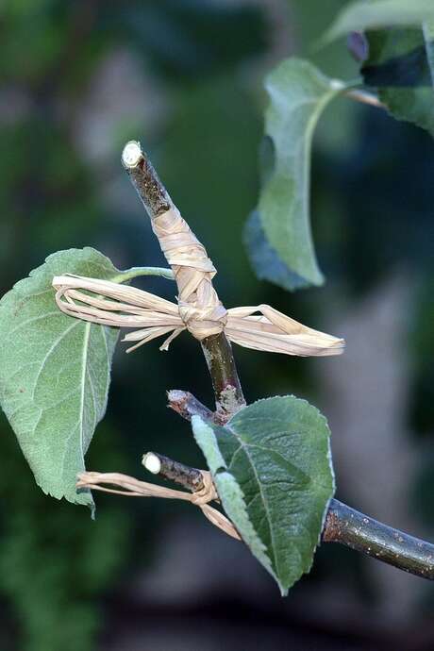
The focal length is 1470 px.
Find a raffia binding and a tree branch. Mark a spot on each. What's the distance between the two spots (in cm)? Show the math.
Raffia binding: pixel (172, 323), depth ~ 44.6 cm
Tree branch: pixel (210, 342), depth ~ 43.6 cm
Offset across the image ~ 1.3 cm
Depth offset = 44.6 - 43.6 = 1.0 cm
Distance = sqrt(offset across the image**2 + depth offset**2) = sqrt(1.3**2 + 1.0**2) = 1.6 cm
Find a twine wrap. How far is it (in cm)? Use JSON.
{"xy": [161, 491], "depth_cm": 41.0}
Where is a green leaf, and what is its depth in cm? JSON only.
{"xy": [292, 170], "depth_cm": 56.1}
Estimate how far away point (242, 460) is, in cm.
40.9
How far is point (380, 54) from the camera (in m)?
0.499
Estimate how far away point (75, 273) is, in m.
0.450
